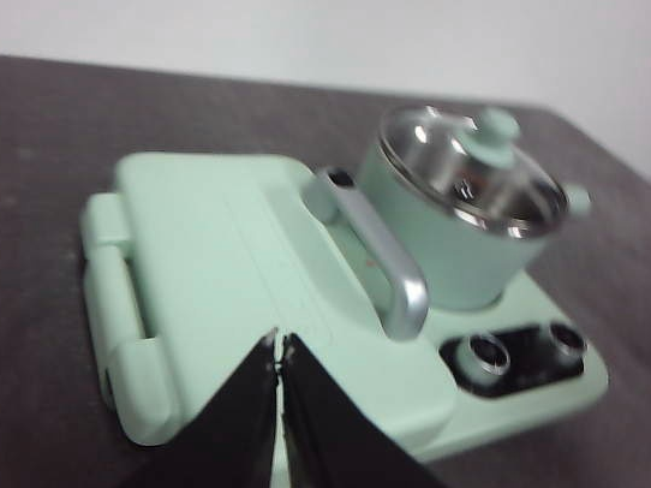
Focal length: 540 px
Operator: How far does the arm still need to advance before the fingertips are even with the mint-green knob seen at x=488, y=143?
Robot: about 299 millimeters
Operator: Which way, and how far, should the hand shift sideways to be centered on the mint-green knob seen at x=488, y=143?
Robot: right 155 millimeters
